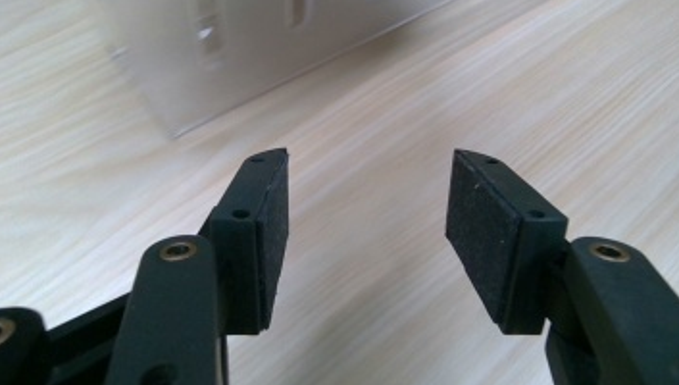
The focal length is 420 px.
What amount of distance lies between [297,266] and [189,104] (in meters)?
0.08

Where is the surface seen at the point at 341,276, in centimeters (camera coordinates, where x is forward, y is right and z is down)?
(15.0, 0.1, 3.0)

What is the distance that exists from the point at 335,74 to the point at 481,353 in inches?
5.42

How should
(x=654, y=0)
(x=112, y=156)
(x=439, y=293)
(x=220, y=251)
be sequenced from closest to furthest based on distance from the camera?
(x=220, y=251)
(x=439, y=293)
(x=112, y=156)
(x=654, y=0)

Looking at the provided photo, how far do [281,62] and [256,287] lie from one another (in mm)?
130

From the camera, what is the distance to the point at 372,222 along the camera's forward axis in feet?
0.53

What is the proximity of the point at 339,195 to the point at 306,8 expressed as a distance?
78 mm

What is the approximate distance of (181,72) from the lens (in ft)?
0.50

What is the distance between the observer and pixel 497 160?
0.10 m

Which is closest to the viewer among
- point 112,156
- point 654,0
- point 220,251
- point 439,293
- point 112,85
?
point 220,251

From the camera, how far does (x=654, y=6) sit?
0.796 feet

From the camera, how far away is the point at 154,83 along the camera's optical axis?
15.0 cm

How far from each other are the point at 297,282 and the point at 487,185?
0.269 ft

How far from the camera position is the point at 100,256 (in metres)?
0.15

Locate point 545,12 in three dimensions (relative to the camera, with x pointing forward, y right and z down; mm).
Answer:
(235, 118, -103)

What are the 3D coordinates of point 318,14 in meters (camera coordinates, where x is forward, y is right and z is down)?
(0.177, -0.009, -0.076)

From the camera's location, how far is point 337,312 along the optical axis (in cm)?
14.3

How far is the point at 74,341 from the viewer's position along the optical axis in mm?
65

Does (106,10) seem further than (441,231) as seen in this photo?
No

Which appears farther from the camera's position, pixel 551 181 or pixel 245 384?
pixel 551 181

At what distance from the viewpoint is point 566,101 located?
199 mm

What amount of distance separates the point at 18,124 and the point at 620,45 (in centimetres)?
30.0
